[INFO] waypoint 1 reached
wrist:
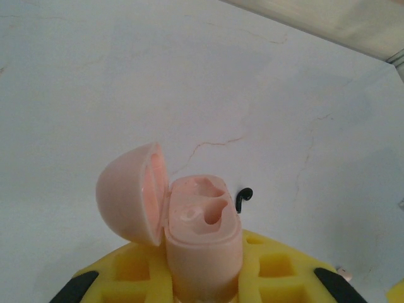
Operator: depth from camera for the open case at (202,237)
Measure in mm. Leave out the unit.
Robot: 63
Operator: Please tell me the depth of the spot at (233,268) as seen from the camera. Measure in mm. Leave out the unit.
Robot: 65
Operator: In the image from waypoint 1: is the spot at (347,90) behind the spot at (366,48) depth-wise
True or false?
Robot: False
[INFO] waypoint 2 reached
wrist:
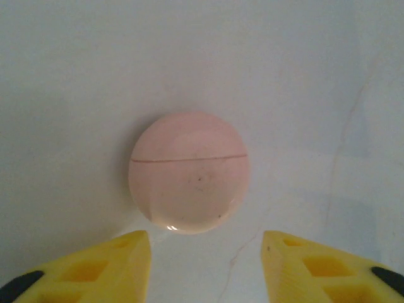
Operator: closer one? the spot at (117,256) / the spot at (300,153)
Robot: spot at (117,256)
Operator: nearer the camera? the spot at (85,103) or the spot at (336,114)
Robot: spot at (85,103)
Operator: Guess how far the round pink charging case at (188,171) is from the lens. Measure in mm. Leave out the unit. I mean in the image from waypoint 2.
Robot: 89
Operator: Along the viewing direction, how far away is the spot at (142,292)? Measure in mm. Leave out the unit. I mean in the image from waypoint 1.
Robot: 60
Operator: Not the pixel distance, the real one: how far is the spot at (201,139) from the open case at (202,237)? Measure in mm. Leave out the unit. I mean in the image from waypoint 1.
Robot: 247
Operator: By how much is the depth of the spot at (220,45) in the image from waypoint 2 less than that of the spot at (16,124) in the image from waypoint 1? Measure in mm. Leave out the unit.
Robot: 103
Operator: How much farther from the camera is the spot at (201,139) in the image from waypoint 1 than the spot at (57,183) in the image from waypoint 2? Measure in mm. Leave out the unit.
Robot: 223
